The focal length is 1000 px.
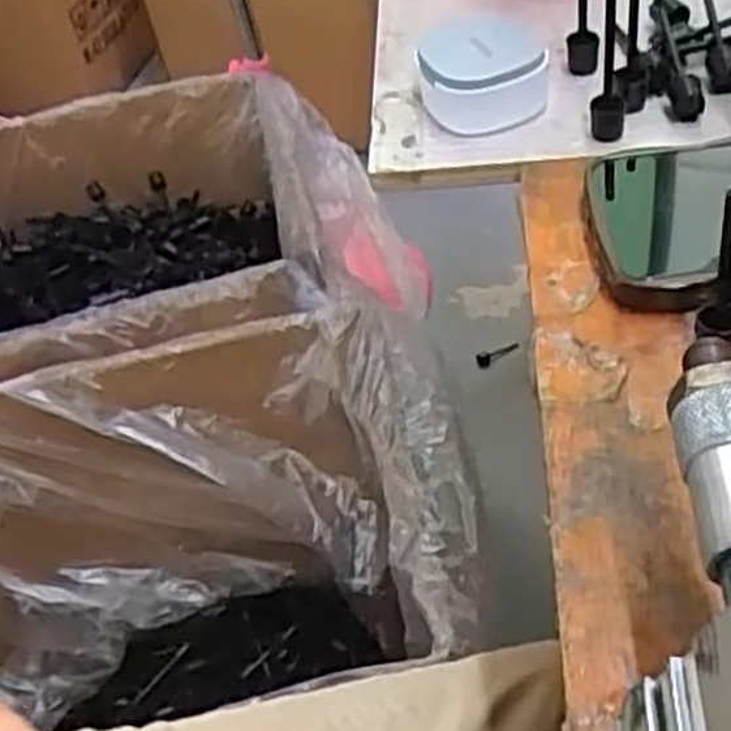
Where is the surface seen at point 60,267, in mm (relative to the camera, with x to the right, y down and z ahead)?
(-295, -96, 1022)

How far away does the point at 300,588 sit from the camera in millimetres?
931

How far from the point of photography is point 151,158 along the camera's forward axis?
41.48 inches

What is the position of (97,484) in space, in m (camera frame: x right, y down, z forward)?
(-0.206, 0.092, 0.809)

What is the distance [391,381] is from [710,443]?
1.583ft

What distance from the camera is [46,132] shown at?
3.422ft

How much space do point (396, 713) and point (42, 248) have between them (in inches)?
29.45

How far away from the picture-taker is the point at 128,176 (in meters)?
1.06

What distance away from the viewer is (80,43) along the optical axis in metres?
1.80

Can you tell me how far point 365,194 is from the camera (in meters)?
1.09

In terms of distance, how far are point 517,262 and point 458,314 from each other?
10.8cm

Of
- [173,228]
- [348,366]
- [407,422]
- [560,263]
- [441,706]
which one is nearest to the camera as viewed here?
[560,263]

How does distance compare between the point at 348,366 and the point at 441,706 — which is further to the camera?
the point at 348,366

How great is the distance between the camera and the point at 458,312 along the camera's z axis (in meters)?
1.36

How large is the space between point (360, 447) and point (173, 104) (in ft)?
1.42

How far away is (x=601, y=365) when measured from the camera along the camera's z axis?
0.33m

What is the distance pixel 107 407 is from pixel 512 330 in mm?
662

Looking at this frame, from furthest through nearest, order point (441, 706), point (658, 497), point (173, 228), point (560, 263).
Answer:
1. point (173, 228)
2. point (441, 706)
3. point (560, 263)
4. point (658, 497)

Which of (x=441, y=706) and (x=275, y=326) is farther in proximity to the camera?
(x=275, y=326)

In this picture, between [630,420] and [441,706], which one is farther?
[441,706]

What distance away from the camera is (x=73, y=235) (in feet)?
3.41

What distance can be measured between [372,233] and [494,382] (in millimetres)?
347

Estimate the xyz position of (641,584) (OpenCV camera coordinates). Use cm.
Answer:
(7.8, 6.1, 27.3)
